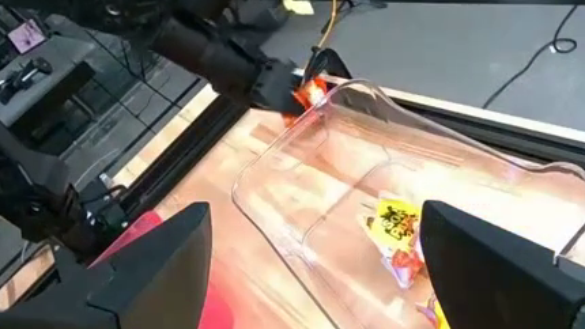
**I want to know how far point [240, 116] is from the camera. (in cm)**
71.0cm

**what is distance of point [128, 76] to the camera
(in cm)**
382.4cm

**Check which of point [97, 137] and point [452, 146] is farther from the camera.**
point [97, 137]

